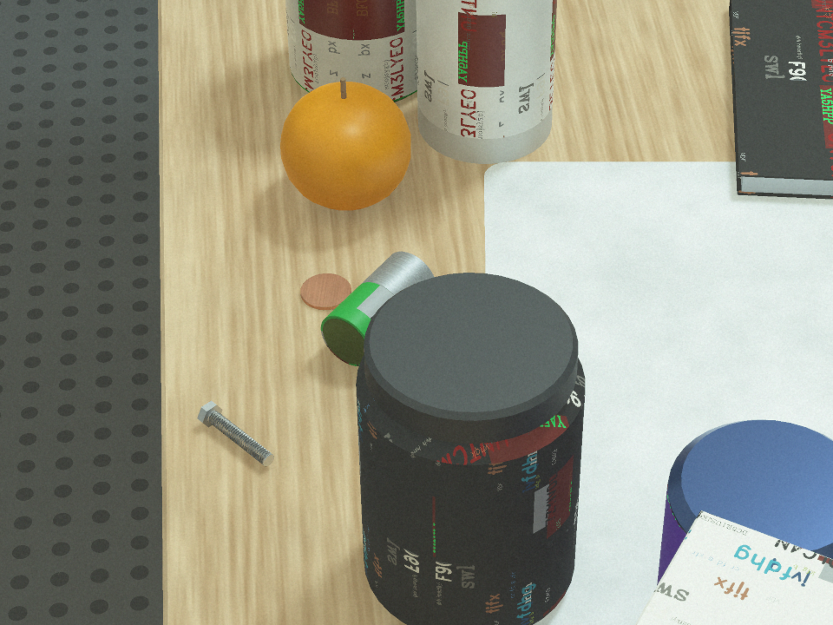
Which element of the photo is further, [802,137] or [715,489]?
[802,137]

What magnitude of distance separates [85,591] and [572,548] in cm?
130.8

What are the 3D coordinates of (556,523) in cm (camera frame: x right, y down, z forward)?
(5.0, 7.5, 73.7)

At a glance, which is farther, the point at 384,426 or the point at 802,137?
the point at 802,137

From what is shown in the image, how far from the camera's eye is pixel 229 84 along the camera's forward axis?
40.36 inches

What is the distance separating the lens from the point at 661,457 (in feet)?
2.737

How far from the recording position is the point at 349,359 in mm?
874

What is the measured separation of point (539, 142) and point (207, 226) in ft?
0.538

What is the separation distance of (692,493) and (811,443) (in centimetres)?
4.6

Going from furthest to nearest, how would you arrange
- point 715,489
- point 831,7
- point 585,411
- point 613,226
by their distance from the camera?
point 831,7 > point 613,226 > point 585,411 > point 715,489

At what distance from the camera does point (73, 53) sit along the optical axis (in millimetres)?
2663

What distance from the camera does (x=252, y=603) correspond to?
78.2cm

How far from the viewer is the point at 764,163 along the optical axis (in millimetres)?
954

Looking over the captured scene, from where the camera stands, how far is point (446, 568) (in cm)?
73.3

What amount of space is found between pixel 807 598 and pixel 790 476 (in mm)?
98

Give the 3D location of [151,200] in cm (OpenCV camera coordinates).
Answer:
(-31.3, -13.3, 244.2)

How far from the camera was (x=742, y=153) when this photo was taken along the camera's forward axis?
0.960 meters
